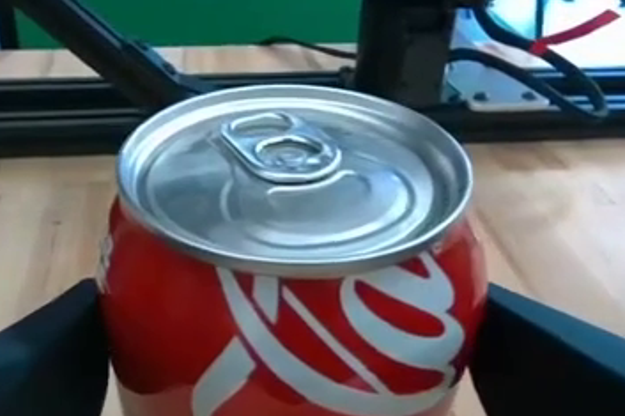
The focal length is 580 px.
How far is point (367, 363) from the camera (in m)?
0.078
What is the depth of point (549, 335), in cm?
8.0
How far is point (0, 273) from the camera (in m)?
0.254
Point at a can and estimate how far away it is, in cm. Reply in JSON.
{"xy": [285, 338], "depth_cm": 7.7}
